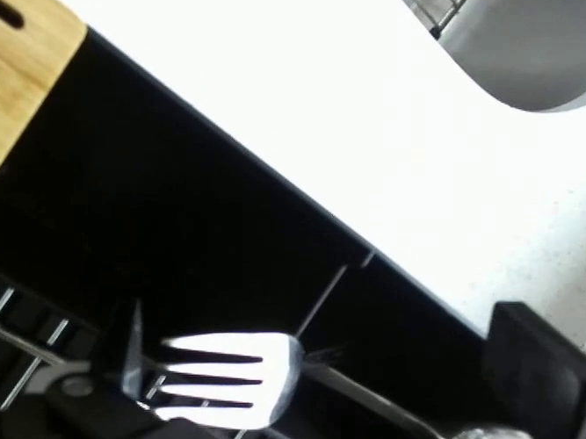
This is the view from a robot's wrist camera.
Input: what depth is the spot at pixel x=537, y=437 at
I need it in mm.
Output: 143mm.
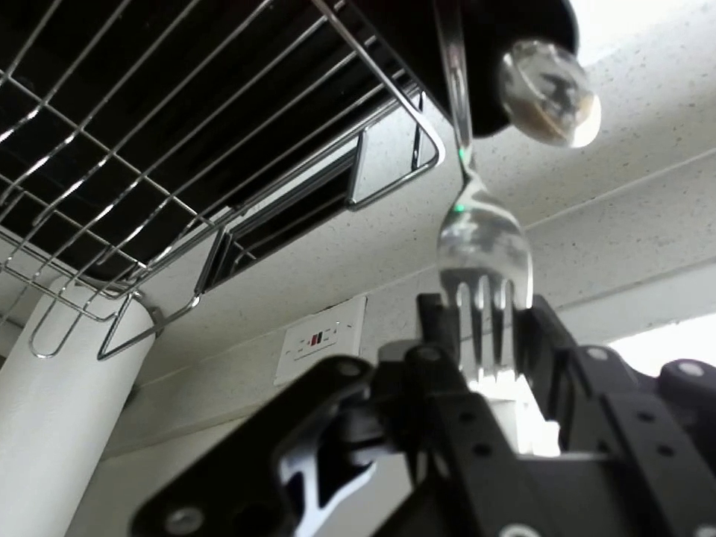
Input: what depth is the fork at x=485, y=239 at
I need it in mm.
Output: 163mm.
